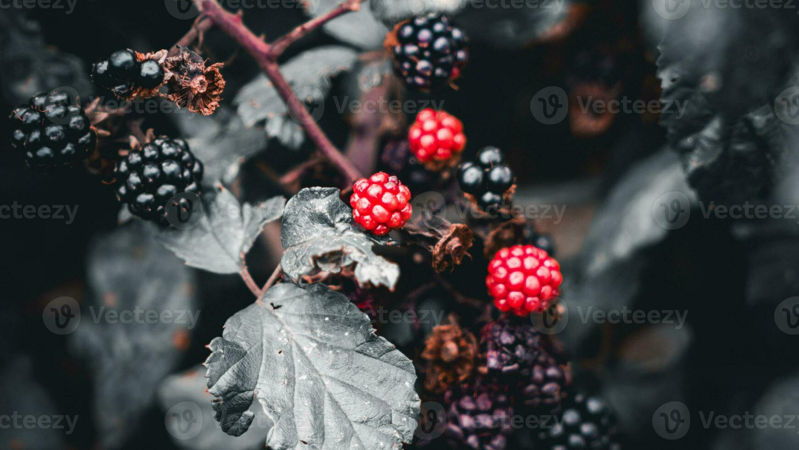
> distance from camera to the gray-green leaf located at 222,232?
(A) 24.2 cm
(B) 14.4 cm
B
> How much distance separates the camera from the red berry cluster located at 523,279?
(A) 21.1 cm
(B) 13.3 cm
B
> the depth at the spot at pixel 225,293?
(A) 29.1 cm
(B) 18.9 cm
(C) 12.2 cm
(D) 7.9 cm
B
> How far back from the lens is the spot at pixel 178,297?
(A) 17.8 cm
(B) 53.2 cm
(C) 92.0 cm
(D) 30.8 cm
A
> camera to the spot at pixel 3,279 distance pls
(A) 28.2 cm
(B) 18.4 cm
B
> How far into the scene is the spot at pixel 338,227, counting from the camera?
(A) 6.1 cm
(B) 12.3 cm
B
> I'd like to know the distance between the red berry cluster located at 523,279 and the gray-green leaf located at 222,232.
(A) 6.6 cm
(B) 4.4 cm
A
